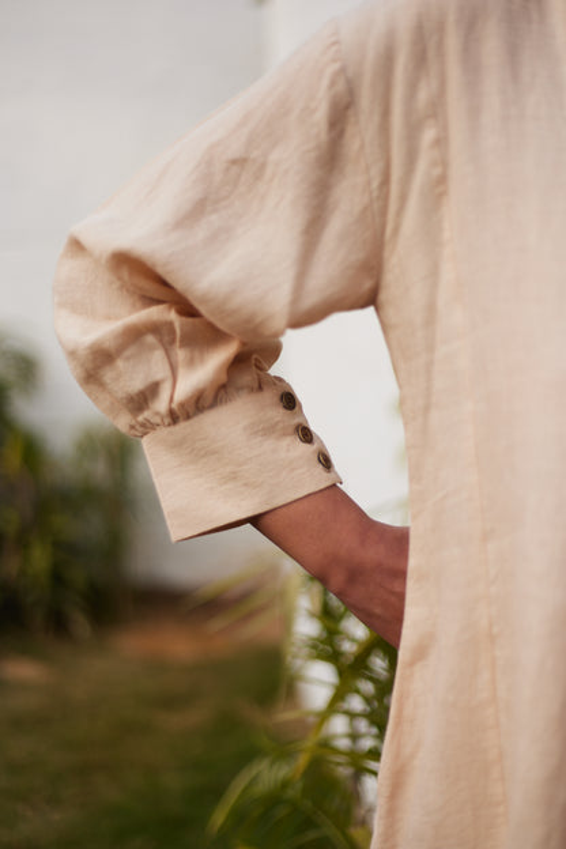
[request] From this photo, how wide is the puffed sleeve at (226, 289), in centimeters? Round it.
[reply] approx. 23 centimeters
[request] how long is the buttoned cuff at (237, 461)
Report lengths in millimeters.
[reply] approx. 126 millimeters
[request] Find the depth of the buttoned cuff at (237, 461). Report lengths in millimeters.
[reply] approx. 1019 millimeters
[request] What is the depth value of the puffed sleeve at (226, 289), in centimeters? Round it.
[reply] approx. 97 centimeters
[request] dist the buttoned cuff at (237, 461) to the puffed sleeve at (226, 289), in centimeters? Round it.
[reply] approx. 13 centimeters
